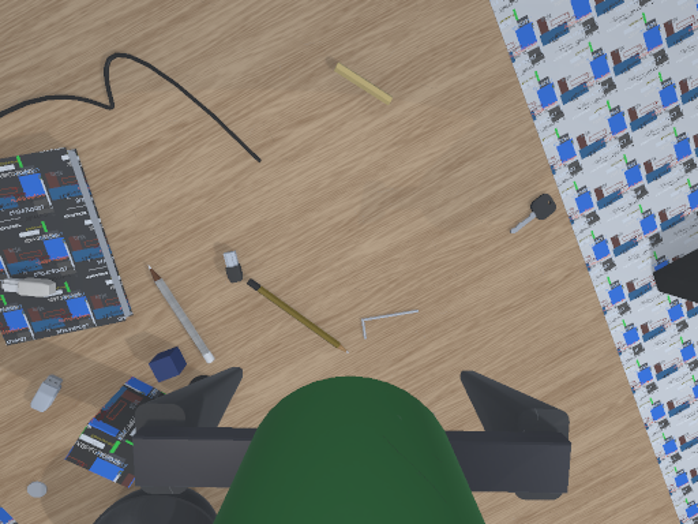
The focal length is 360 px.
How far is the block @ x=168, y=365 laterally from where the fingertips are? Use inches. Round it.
8 inches left

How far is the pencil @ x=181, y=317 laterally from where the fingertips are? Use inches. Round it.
7 inches left

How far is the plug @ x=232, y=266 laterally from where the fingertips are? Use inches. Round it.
5 inches left

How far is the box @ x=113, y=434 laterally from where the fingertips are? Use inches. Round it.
9 inches left

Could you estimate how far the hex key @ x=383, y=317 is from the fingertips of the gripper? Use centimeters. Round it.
26 centimeters

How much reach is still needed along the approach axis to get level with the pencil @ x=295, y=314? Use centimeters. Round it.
24 centimeters

